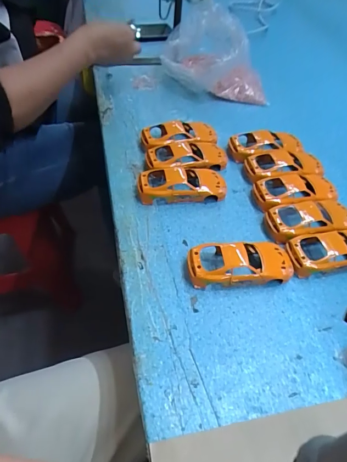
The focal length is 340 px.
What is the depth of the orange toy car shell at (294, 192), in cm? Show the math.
Edge pixels: (252, 196), (331, 182)
Real span ≈ 11.9 cm
Span in pixels = √((331 − 252)² + (196 − 182)²) = 80 px
Distance from the camera = focal length × real span / span in pixels = 340 × 11.9 / 80 = 50.6 cm
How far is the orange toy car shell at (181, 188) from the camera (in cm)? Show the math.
Edge pixels: (137, 187), (224, 181)
Real span ≈ 12.8 cm
Span in pixels = √((224 − 137)² + (187 − 181)²) = 87 px
Distance from the camera = focal length × real span / span in pixels = 340 × 12.8 / 87 = 50.0 cm
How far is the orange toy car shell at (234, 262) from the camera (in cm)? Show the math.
Edge pixels: (186, 266), (290, 259)
Real span ≈ 12.7 cm
Span in pixels = √((290 − 186)² + (266 − 259)²) = 104 px
Distance from the camera = focal length × real span / span in pixels = 340 × 12.7 / 104 = 41.5 cm
